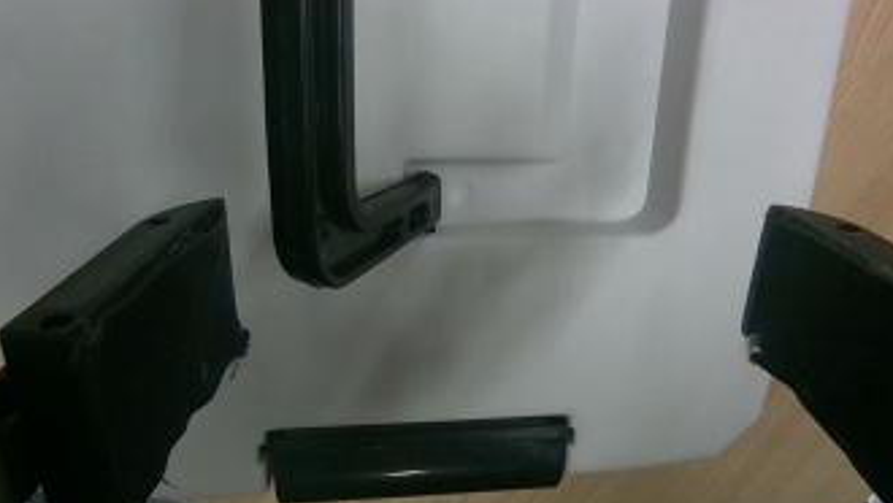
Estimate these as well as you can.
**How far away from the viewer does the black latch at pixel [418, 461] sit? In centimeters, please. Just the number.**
13.3

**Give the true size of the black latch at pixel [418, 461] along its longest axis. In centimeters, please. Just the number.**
6.7

